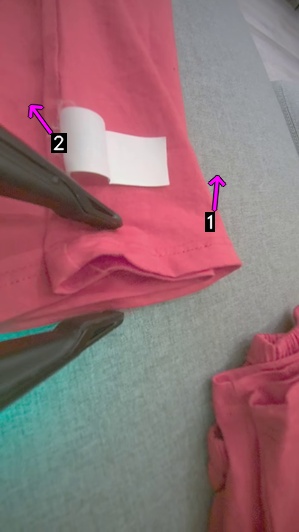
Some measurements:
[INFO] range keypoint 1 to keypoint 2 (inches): 4.6
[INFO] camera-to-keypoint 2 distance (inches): 3.9
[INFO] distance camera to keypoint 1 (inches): 5.5
